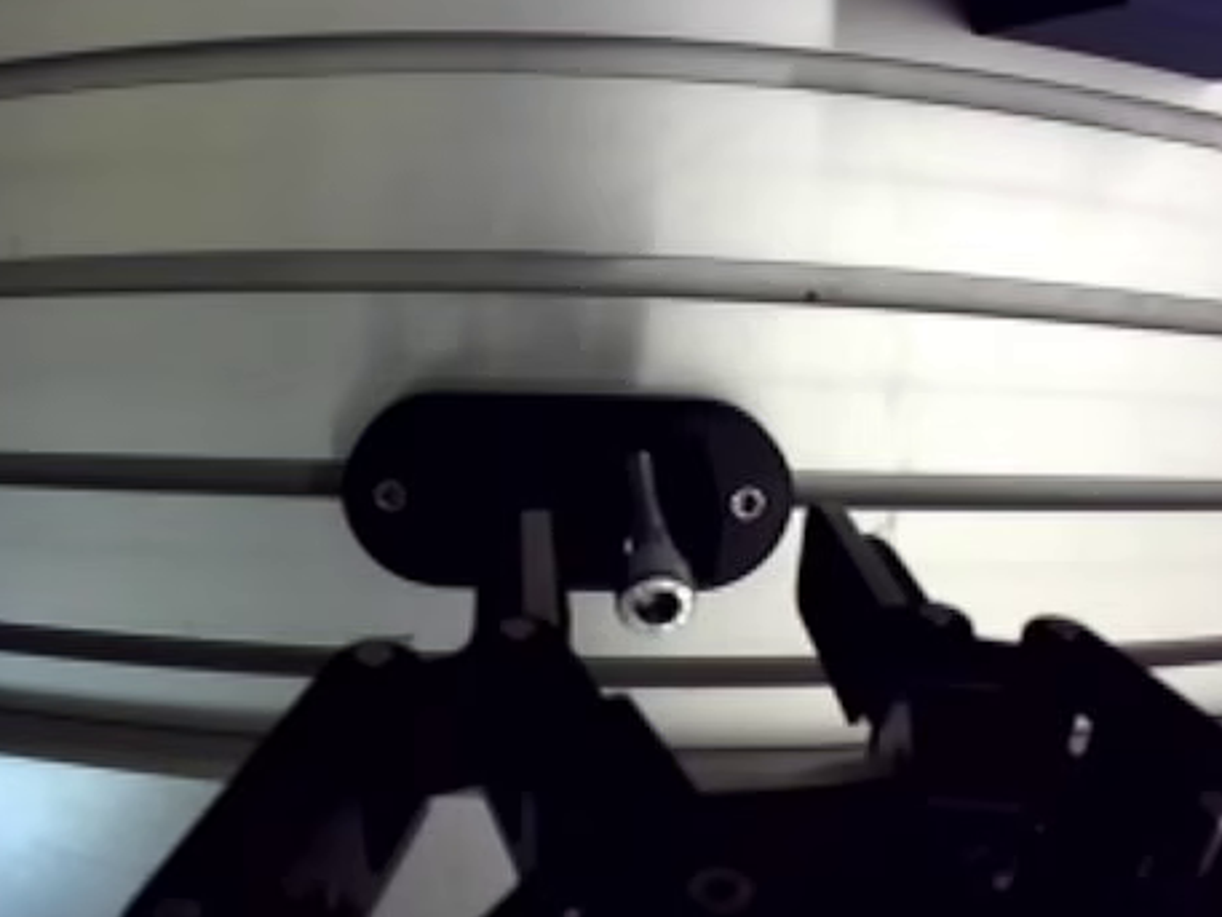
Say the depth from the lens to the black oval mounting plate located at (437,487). 9.1 inches.
